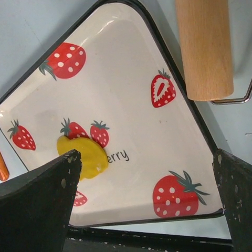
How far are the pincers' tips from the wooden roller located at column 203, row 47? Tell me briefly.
I'd put it at 0.091 meters.
